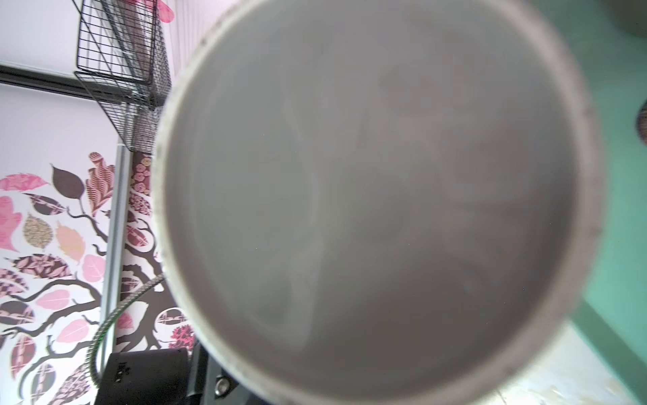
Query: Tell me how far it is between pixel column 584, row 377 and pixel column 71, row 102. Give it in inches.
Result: Estimated: 39.4 in.
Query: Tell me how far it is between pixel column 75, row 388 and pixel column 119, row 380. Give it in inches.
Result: Estimated: 24.8 in.
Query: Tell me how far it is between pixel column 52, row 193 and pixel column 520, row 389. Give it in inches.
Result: Estimated: 35.7 in.
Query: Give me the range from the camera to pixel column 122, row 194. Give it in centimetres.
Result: The camera is 60.3 cm from pixel column 122, row 194.
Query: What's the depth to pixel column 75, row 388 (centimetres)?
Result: Maybe 52.9 cm.
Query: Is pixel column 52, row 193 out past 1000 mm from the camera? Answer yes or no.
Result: no
